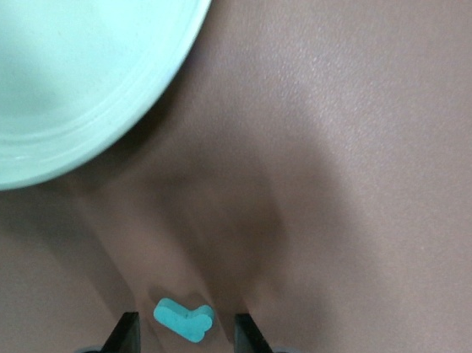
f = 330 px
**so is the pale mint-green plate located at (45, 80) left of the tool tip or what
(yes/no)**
yes

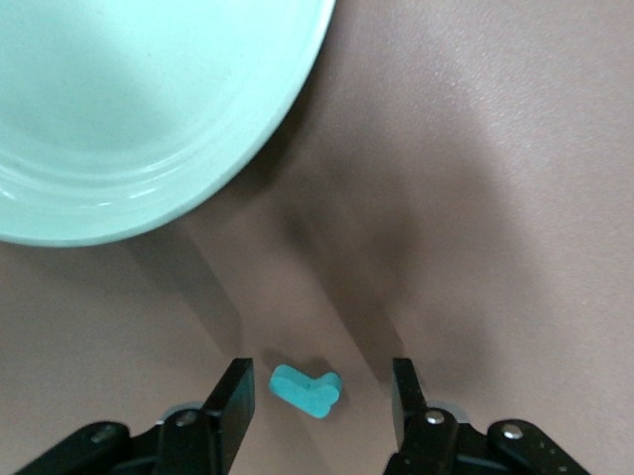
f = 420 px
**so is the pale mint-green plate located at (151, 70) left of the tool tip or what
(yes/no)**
yes

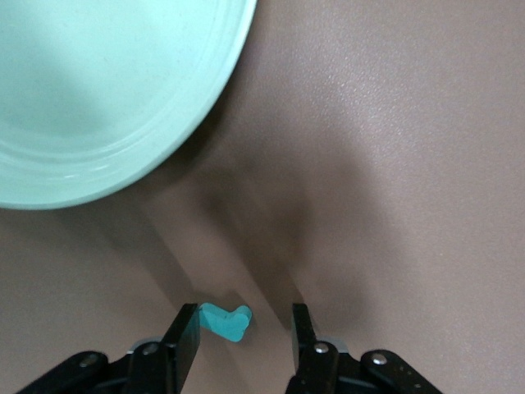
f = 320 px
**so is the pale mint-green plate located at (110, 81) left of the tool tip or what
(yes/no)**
yes

